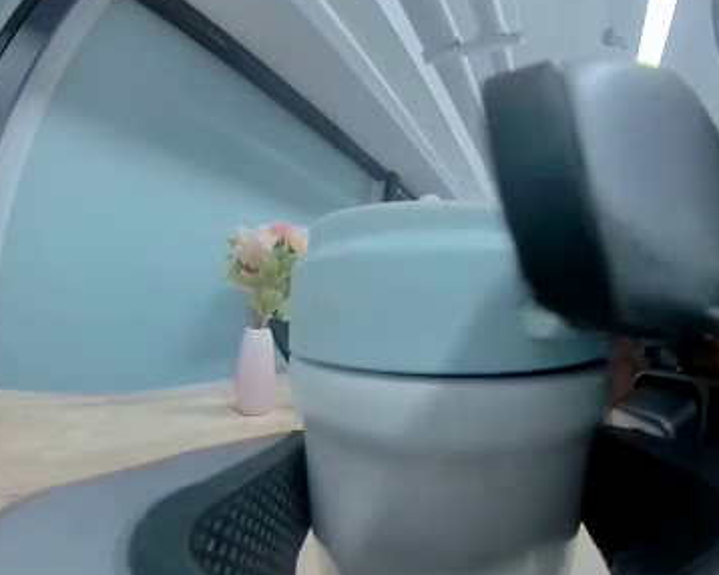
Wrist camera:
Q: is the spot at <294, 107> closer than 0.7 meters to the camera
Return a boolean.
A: False
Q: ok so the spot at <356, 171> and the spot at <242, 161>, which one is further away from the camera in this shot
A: The spot at <356, 171>.
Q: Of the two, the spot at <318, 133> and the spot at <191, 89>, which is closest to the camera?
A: The spot at <191, 89>.
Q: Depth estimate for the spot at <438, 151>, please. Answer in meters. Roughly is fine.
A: Around 1.8 meters.
